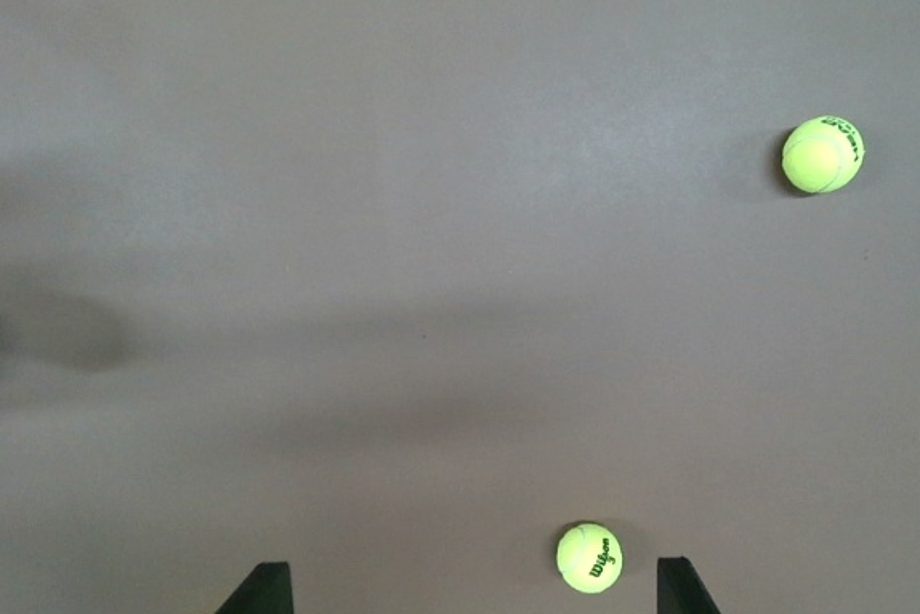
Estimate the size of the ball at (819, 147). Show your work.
True span ≈ 6.6 cm
Edges: (806, 121), (839, 187)
Apparent span = √((839 − 806)² + (187 − 121)²) = 74 px
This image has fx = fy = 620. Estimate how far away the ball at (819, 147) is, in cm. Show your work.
Distance from the camera = focal length × true span ÷ apparent span = 620 × 6.6 ÷ 74 = 55.3 cm
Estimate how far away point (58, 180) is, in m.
0.618
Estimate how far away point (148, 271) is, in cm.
63.5
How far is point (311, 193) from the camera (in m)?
0.614
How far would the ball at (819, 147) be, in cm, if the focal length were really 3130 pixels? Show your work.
Distance from the camera = focal length × true span ÷ apparent span = 3130 × 6.6 ÷ 74 = 279.2 cm
